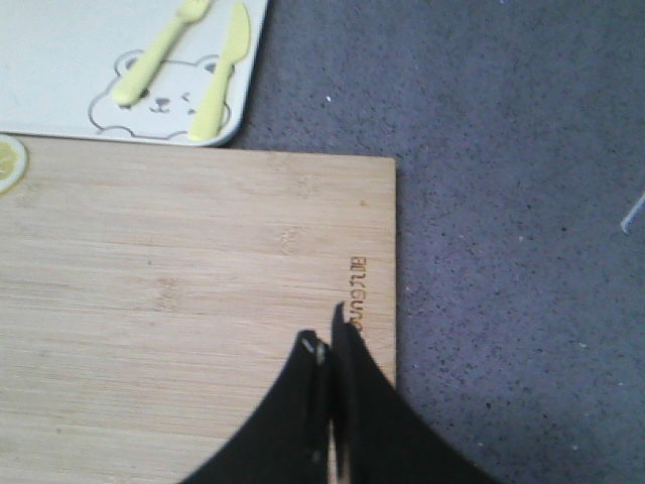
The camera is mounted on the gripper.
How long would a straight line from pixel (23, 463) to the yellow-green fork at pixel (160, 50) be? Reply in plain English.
I'd say 32.8 cm.
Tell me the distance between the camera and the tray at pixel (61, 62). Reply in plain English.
Estimated at 44.0 cm.
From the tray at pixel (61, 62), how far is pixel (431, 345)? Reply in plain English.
Somewhere around 39.1 cm.
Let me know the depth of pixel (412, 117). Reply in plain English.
Approximately 40.8 cm.
